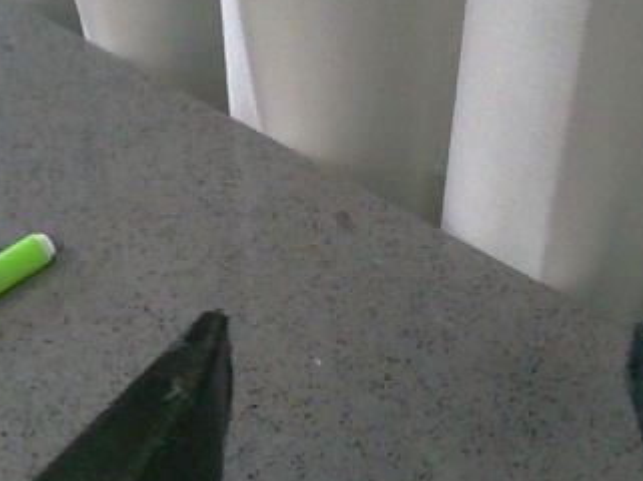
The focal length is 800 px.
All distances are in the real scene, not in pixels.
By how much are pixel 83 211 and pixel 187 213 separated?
5.3 centimetres

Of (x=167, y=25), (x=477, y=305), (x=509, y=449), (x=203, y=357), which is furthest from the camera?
(x=167, y=25)

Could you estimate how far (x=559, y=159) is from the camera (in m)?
0.32

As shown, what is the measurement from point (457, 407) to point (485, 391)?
0.01m

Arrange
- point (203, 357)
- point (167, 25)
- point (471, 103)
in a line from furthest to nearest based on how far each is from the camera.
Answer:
point (167, 25) > point (471, 103) > point (203, 357)

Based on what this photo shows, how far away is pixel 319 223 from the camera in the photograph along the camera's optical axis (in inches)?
16.13

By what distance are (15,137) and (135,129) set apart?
0.222 feet

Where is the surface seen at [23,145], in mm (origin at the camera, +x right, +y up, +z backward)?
(-168, 54, -451)

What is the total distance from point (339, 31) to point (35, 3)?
30.1cm

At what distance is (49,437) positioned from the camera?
0.32 m

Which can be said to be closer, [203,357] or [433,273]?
[203,357]

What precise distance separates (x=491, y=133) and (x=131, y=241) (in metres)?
0.18

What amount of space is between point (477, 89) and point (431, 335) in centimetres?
11.0

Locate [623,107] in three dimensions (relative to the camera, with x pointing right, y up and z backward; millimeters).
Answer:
(122, 53, -312)

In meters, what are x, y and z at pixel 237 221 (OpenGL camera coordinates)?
(-0.042, 0.010, -0.405)

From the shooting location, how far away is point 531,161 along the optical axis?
0.33 metres

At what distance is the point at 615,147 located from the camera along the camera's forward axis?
32.9 centimetres

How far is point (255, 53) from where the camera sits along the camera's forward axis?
0.41 meters

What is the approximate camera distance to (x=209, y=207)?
1.352ft

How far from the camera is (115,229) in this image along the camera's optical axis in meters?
0.40

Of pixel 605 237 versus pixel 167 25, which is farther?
pixel 167 25

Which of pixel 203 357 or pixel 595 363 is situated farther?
pixel 595 363

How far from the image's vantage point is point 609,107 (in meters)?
0.31
